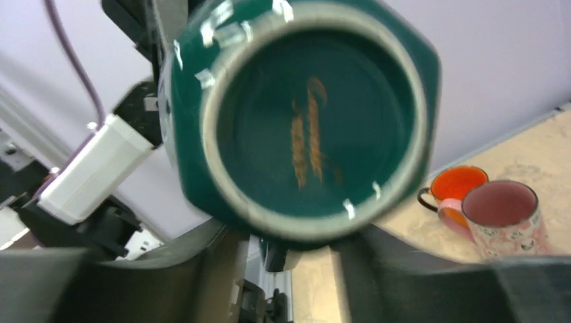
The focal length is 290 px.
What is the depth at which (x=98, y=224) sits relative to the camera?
0.402 m

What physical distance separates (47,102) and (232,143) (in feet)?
2.414

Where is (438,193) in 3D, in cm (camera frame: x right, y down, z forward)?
(26.2, 4.9, 51.6)

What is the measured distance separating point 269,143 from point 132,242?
0.424 metres

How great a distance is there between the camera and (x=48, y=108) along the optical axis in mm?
621

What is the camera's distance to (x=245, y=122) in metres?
0.091

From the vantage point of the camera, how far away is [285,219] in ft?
0.312

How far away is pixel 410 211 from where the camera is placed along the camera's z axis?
0.622 meters

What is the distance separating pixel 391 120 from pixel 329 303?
1.793 feet

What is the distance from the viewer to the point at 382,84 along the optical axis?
0.302 ft

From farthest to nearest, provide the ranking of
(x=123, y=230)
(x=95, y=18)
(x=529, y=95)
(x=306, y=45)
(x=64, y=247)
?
(x=529, y=95) > (x=95, y=18) > (x=123, y=230) > (x=64, y=247) > (x=306, y=45)

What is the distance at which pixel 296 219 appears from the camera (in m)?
0.096

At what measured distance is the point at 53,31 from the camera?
552mm

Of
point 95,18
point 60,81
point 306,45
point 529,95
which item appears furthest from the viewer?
point 529,95

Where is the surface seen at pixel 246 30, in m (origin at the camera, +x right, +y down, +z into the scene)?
(-0.012, -0.037, 0.081)

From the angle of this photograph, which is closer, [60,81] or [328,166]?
[328,166]

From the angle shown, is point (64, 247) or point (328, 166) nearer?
point (328, 166)

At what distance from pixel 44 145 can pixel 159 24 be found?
0.663 m

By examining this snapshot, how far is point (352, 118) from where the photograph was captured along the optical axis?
9.4 centimetres

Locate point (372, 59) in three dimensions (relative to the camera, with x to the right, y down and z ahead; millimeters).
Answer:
(25, -33, 89)

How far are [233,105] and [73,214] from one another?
383 mm

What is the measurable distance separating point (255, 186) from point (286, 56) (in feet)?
0.135

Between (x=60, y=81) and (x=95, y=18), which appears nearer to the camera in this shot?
(x=95, y=18)
